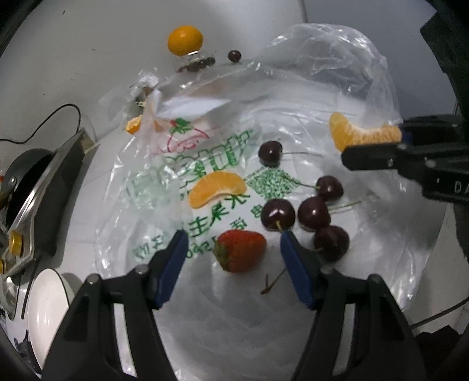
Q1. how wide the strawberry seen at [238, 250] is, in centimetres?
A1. 3.4 centimetres

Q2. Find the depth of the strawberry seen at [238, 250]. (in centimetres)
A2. 11.2 centimetres

